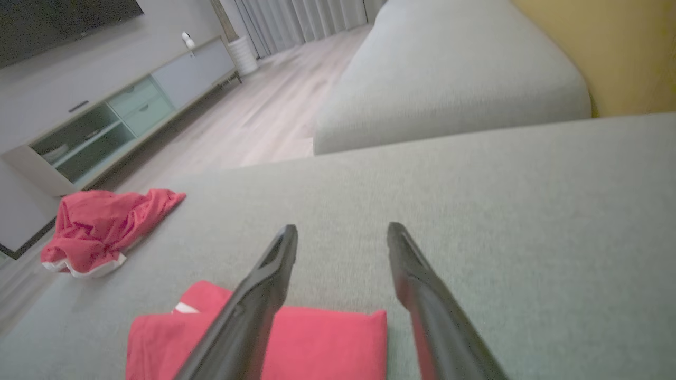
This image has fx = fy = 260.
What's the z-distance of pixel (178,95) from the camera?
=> Roughly 220.9 cm.
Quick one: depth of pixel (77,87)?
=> 184.3 cm.
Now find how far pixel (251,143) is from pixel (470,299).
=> The distance is about 160.0 cm.
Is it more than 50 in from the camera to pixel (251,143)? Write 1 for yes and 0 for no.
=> 1
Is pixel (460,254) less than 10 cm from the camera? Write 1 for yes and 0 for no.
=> 0
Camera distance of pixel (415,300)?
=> I'd say 8.1 cm.
